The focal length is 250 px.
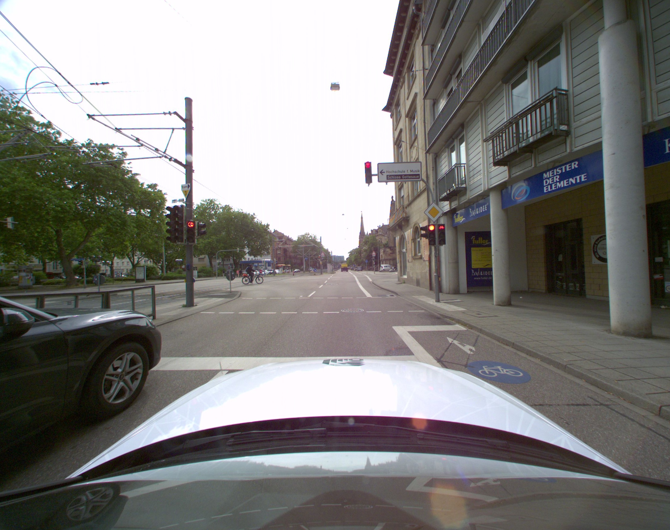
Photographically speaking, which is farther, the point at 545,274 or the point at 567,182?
the point at 545,274

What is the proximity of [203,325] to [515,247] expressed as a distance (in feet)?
44.3

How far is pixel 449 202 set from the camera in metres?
11.5

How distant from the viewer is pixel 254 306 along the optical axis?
9.34 meters

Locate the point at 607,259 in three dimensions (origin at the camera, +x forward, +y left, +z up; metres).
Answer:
(4.87, -5.20, 0.07)

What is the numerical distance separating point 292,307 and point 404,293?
6.42m

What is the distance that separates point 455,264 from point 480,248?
5.12 ft

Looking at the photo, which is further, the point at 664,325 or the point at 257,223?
the point at 257,223

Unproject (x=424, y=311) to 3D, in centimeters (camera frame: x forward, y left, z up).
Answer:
(809, -273, -152)

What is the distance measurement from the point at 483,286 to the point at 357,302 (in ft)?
22.2

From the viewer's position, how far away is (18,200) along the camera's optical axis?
22650mm

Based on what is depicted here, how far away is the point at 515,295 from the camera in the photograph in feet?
34.7

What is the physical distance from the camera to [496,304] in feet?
27.7

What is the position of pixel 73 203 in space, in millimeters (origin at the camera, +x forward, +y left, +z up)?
(26254, 27931, 6155)

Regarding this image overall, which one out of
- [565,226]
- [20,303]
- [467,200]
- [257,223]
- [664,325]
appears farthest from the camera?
[257,223]

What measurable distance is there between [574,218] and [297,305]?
11133 mm

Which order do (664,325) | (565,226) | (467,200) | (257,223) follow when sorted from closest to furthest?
(664,325), (467,200), (565,226), (257,223)

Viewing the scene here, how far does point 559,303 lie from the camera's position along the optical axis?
8.18 m

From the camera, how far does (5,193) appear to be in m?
22.1

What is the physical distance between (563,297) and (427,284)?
19.3ft

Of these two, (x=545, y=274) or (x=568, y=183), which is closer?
(x=568, y=183)

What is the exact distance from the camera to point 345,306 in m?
9.26

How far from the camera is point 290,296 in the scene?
12.8 meters
